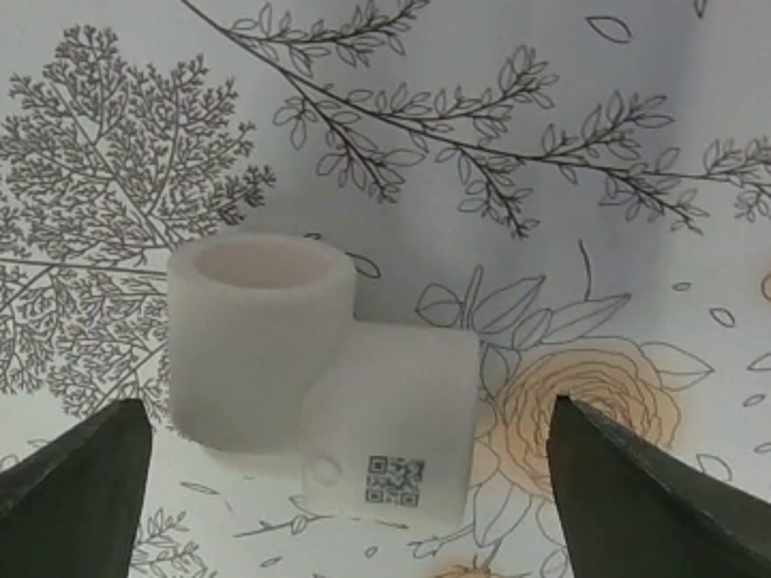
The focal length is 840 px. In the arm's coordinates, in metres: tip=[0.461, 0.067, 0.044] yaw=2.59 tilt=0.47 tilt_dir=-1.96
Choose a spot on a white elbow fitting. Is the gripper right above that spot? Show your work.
White elbow fitting: at (273, 367)
Where the gripper would land: (346, 420)
Offset right in the picture ≈ -0.012 m
Offset up in the picture ≈ 0.012 m
Picture right, in the arm's axes = (cos(yaw), sin(yaw)) = (cos(2.59), sin(2.59)) = (-0.852, 0.524)
Picture up, in the arm's axes = (-sin(yaw), cos(yaw)) = (-0.524, -0.852)
Move = offset right × picture right + offset up × picture up = -0.012 × (-0.852, 0.524) + 0.012 × (-0.524, -0.852) = (0.004, -0.017) m
New position = tip + move = (0.461, 0.067) + (0.004, -0.017) = (0.465, 0.050) m
Length of the move = √(0.004² + (-0.017)²) = 0.017 m
Lined up (within 0.02 m)? 0.017 < 0.02, so yes
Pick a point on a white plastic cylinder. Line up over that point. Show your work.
White plastic cylinder: at (260, 302)
Where the gripper would land: (346, 420)
Offset right in the picture ≈ -0.012 m
Offset up in the picture ≈ 0.024 m
Picture right, in the arm's axes = (cos(yaw), sin(yaw)) = (cos(2.59), sin(2.59)) = (-0.852, 0.524)
Picture up, in the arm's axes = (-sin(yaw), cos(yaw)) = (-0.524, -0.852)
Move = offset right × picture right + offset up × picture up = -0.012 × (-0.852, 0.524) + 0.024 × (-0.524, -0.852) = (-0.002, -0.027) m
New position = tip + move = (0.461, 0.067) + (-0.002, -0.027) = (0.459, 0.040) m
Length of the move = √((-0.002)² + (-0.027)²) = 0.027 m
Already lined up (within 0.02 m)? 0.027 ≥ 0.02, so no
